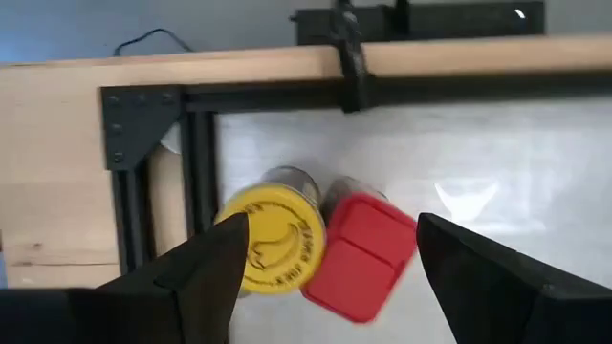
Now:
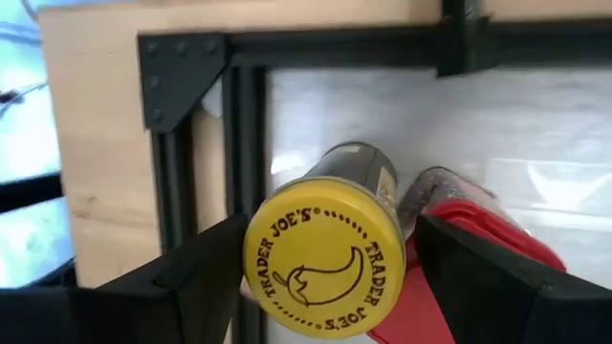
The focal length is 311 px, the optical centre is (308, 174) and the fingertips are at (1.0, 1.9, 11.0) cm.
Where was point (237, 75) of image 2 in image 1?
[193, 118]
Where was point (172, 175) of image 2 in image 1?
[133, 207]
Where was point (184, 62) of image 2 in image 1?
[144, 110]
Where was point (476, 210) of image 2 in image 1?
[370, 199]
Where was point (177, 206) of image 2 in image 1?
[137, 237]
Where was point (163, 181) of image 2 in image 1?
[124, 213]
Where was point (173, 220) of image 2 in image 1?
[133, 250]
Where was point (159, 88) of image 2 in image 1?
[121, 133]
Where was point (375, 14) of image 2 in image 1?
[295, 71]
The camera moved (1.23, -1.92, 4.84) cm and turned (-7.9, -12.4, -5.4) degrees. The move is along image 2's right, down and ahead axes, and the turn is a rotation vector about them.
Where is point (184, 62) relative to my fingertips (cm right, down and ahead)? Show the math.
Match in image 1: (144, 110)
Lens distortion: small
With the camera's turn undone = (144, 110) rotated by (7.9, 12.4, 5.4) degrees = (226, 59)
Shift in x = 226 − 184 = 42 px
Pixels from centre = 226 − 308 = -82 px
Depth = (focal length × move right − pixels from centre × move ahead) ÷ shift = (311 × 1.23 − (-82) × 4.84) ÷ 42 = (382.53 − (-396.88)) ÷ 42 = 779.41 ÷ 42 = 18.6 cm
Right of the camera = (x − centre x) × depth ÷ focal length = (184 − 308) × 18.6 ÷ 311 = -7.4 cm
Down from the camera = (y − centre y) × depth ÷ focal length = (62 − 174) × 18.6 ÷ 311 = -6.7 cm
From the fingertips = (right, down, depth) − fingertips = (-7.4, -6.7, 18.6) − (1.0, 1.9, 11.0) = (-8.4, -8.6, 7.6) cm
Is that point where the fingertips would close? no
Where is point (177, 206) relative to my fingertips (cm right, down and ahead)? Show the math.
Match in image 1: (137, 237)
Lens distortion: small
With the camera's turn undone = (137, 237) rotated by (7.9, 12.4, 5.4) degrees = (216, 178)
Shift in x = 216 − 177 = 39 px
Pixels from centre = 216 − 308 = -92 px
Depth = (focal length × move right − pixels from centre × move ahead) ÷ shift = (311 × 1.23 − (-92) × 4.84) ÷ 39 = (382.53 − (-445.28)) ÷ 39 = 827.81 ÷ 39 = 21.2 cm
Right of the camera = (x − centre x) × depth ÷ focal length = (177 − 308) × 21.2 ÷ 311 = -8.9 cm
Down from the camera = (y − centre y) × depth ÷ focal length = (206 − 174) × 21.2 ÷ 311 = 2.2 cm
From the fingertips = (right, down, depth) − fingertips = (-8.9, 2.2, 21.2) − (1.0, 1.9, 11.0) = (-9.9, 0.3, 10.2) cm
Is that point where the fingertips would close? no
